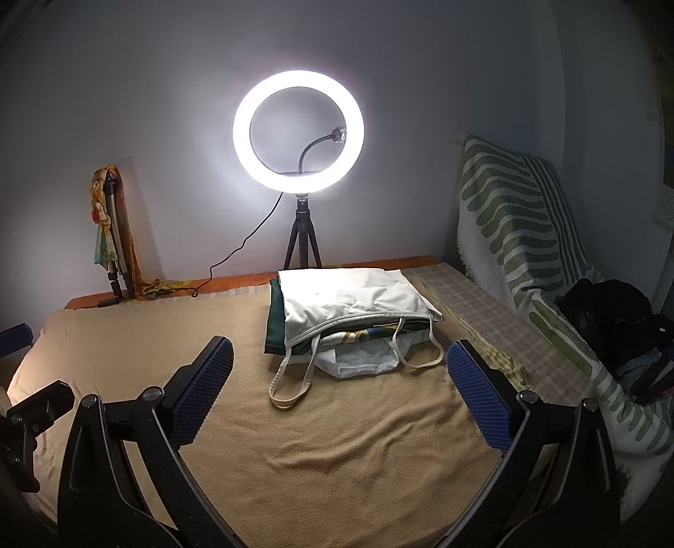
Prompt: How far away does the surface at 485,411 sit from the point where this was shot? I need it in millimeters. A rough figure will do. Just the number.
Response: 71

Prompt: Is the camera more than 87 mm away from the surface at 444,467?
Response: Yes

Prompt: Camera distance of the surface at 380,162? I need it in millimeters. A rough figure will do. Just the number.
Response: 630

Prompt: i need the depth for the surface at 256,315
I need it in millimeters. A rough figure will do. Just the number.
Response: 489

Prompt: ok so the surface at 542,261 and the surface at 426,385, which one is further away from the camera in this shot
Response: surface at 542,261

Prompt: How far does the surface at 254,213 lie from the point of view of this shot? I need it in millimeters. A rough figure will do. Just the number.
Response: 591

